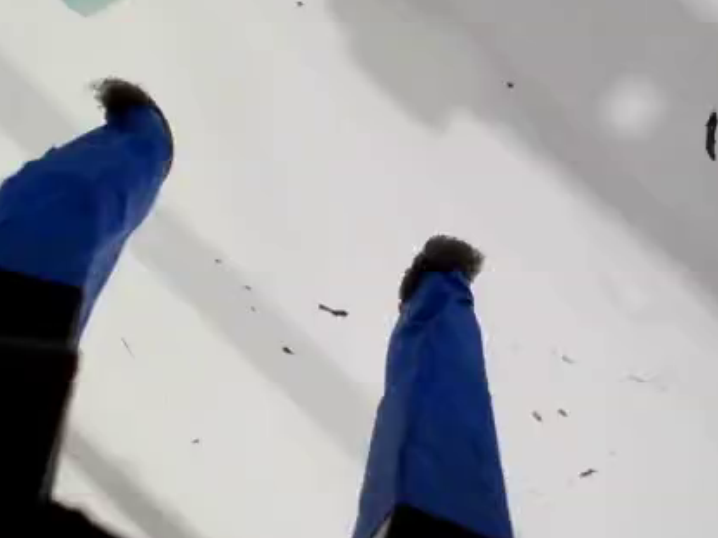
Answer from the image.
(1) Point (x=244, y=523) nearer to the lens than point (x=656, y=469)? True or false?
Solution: false
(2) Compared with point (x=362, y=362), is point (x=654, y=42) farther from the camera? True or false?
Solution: false
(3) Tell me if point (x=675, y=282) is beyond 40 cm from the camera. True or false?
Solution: false
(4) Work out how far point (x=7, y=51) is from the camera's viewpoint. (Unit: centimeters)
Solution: approximately 28.9 cm
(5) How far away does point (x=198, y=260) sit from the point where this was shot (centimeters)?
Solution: approximately 30.4 cm
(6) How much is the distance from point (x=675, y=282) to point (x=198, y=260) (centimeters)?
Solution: approximately 16.4 cm
